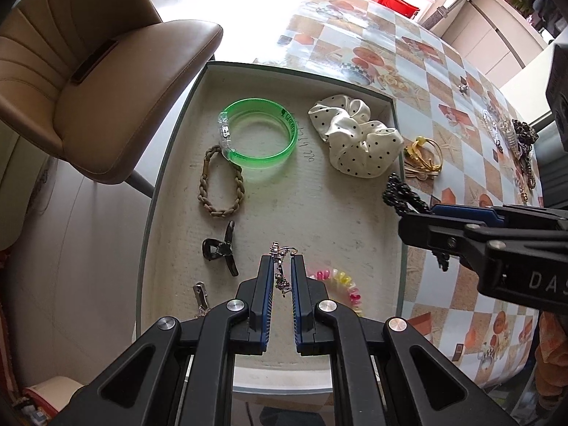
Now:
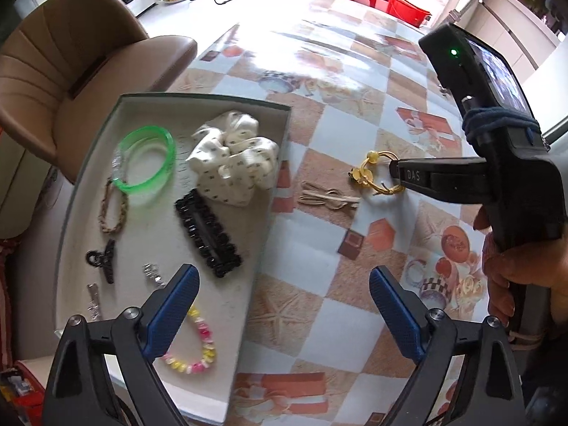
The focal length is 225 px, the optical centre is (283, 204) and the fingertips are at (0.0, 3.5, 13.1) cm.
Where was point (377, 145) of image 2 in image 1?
[434, 134]
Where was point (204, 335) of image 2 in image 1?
[355, 299]
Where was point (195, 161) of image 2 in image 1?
[341, 135]
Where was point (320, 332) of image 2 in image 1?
[427, 277]
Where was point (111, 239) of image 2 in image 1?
[230, 222]
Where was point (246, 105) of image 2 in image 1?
[356, 92]
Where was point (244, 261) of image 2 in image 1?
[376, 225]
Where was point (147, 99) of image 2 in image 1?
[243, 70]
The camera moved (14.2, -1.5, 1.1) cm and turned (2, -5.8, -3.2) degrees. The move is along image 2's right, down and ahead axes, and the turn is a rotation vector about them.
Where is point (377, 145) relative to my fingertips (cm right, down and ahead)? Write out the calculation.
Same point in image 1: (434, 134)
Lens distortion: too large to triangulate
Estimated depth ~ 22.5 cm
Right of the camera ~ 10.4 cm
Down from the camera ~ -6.5 cm
Offset = (right, down, depth) - fingertips = (10.4, -6.5, 22.5) - (0.0, 3.5, 13.1) = (10.4, -10.0, 9.4) cm
Is that point where the fingertips would close? no
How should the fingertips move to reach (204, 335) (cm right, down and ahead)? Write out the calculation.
Same point in image 1: (355, 299)
Lens distortion: too large to triangulate
Estimated depth ~ 15.8 cm
Right of the camera ~ -6.6 cm
Down from the camera ~ 11.0 cm
Offset = (right, down, depth) - fingertips = (-6.6, 11.0, 15.8) - (0.0, 3.5, 13.1) = (-6.6, 7.5, 2.7) cm
Is that point where the fingertips would close? no
